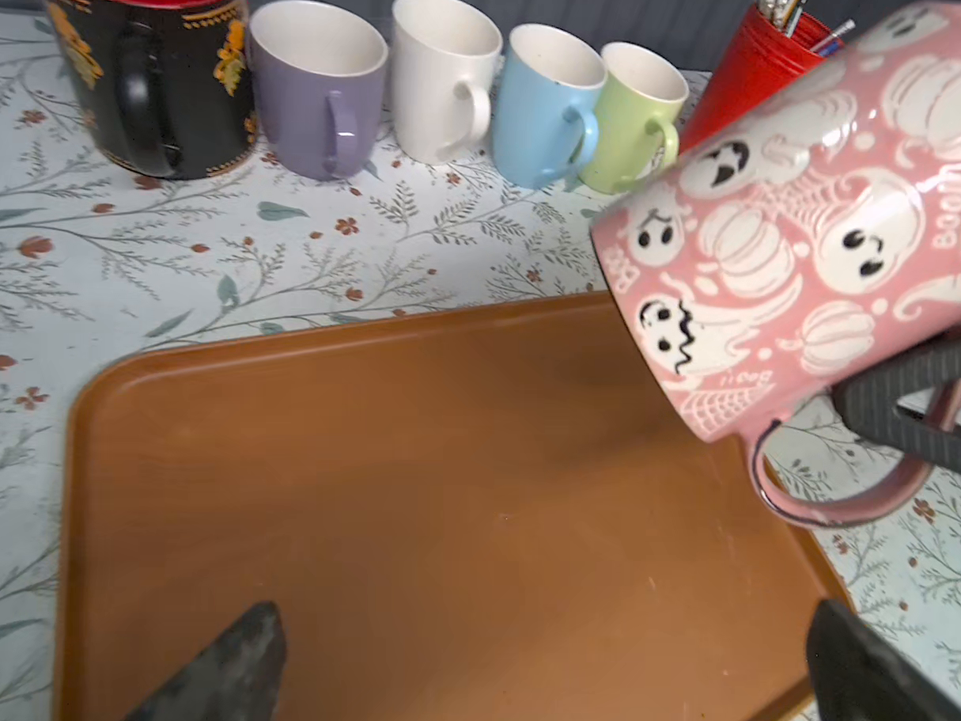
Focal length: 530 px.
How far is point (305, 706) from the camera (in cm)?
22.3
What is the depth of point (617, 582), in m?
0.296
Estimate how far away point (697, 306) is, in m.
0.148
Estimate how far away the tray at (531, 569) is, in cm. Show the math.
Physical size ≈ 40.0 cm
Edges: (63, 551), (816, 544)
Apparent size = √((816 - 63)² + (551 - 544)²) = 753 px
Distance from the camera = focal length × physical size / apparent size = 530 × 40.0 / 753 = 28.2 cm
